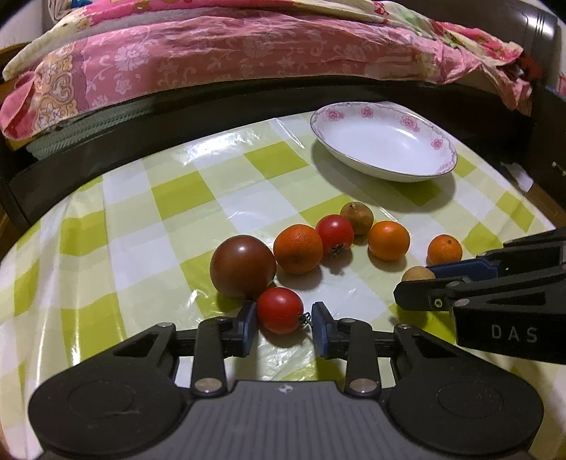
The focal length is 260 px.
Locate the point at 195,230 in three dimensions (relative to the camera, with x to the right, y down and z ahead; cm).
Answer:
(-7.7, -1.3, 21.6)

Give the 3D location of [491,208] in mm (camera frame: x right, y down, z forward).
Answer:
(247, -44, 242)

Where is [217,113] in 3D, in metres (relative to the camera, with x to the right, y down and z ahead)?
(-0.086, -0.170, 0.302)

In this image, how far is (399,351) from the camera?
83mm

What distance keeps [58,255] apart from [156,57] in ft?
0.798

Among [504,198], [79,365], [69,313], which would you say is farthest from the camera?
[504,198]

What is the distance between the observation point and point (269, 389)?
60mm

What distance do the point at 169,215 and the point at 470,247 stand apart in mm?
287

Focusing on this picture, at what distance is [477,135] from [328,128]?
0.721 meters

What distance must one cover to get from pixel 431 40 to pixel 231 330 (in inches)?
28.21

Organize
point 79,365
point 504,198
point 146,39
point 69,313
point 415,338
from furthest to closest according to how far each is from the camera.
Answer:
point 504,198, point 146,39, point 69,313, point 415,338, point 79,365

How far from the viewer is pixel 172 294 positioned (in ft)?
0.572

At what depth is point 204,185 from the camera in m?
0.254

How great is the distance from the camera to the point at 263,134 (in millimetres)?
312

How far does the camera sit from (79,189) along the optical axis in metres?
0.249

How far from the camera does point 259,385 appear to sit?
0.061m

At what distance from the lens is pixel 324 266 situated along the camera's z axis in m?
0.196

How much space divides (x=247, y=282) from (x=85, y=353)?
130mm

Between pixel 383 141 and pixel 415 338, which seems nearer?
pixel 415 338

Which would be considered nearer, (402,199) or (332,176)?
(402,199)

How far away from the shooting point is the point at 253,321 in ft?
0.427

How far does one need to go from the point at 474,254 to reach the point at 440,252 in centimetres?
5.9

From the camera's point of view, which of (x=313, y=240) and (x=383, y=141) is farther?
(x=383, y=141)
